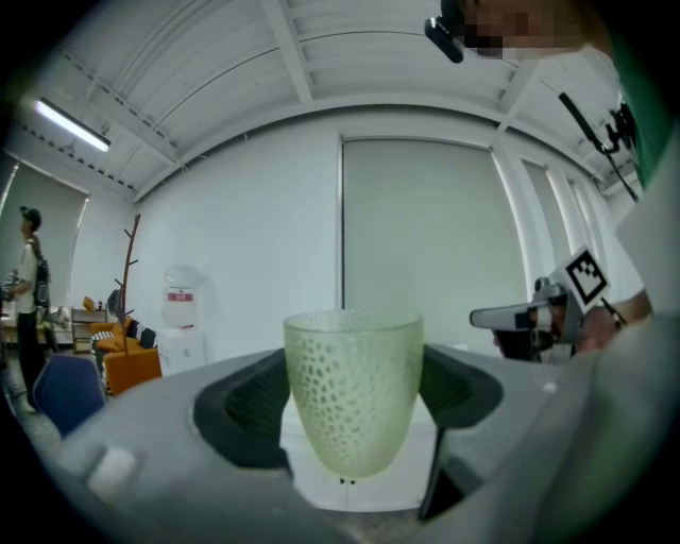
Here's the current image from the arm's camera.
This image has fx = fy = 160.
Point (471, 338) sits 1130 mm from the camera.
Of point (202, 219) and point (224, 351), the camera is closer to point (224, 351).
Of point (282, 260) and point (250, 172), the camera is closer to point (282, 260).
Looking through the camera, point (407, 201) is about 1385 mm away.
